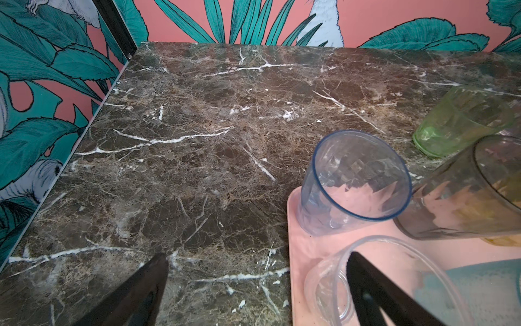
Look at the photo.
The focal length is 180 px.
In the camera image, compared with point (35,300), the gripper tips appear higher.
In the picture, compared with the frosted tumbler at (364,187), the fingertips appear lower.
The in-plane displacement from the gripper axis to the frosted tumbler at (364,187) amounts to 12.2 centimetres right and 2.9 centimetres down.
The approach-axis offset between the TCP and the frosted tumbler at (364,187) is 10.2 centimetres.
